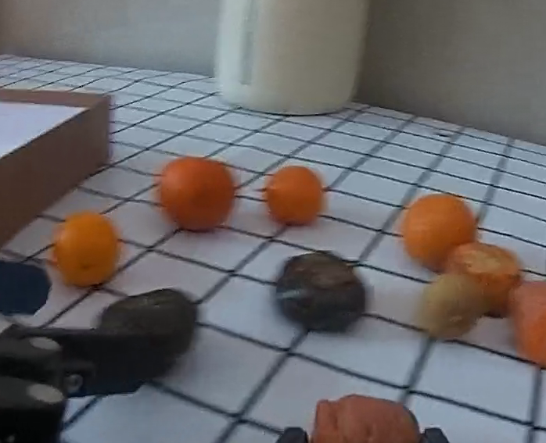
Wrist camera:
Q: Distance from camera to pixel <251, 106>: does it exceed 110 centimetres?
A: no
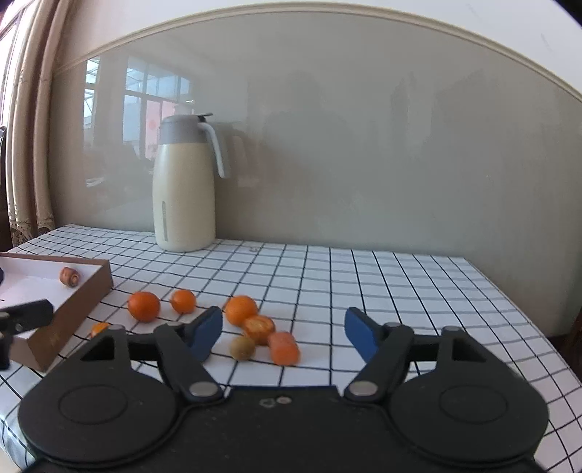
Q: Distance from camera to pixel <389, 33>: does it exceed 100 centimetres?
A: no
